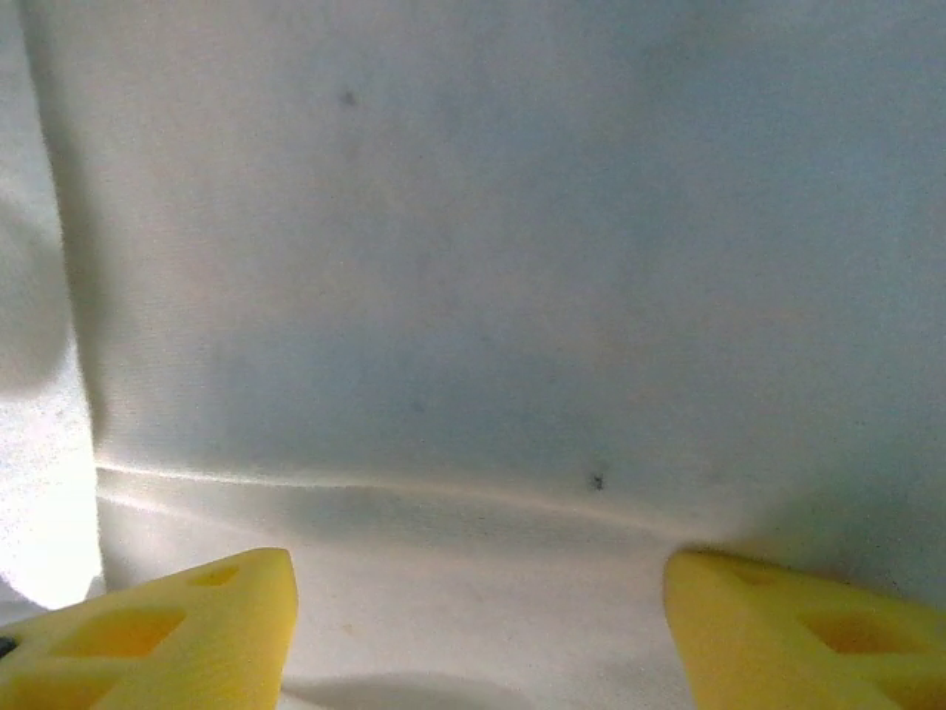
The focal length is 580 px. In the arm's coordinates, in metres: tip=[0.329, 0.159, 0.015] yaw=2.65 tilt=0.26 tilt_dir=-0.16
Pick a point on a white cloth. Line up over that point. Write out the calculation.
White cloth: at (484, 303)
Going straight down, the gripper lands at: (491, 549)
Error right in the picture ≈ -0.001 m
Error up in the picture ≈ 0.046 m
Picture right, in the arm's axes = (cos(yaw), sin(yaw)) = (cos(2.65), sin(2.65)) = (-0.882, 0.472)
Picture up, in the arm's axes = (-sin(yaw), cos(yaw)) = (-0.472, -0.882)
Move = error right × picture right + error up × picture up = -0.001 × (-0.882, 0.472) + 0.046 × (-0.472, -0.882) = (-0.021, -0.041) m
Goal = tip + move = (0.329, 0.159) + (-0.021, -0.041) = (0.308, 0.118) m
Distance to move = √((-0.021)² + (-0.041)²) = 0.046 m
Lined up before the move (within 0.02 m)? 0.046 ≥ 0.02, so no
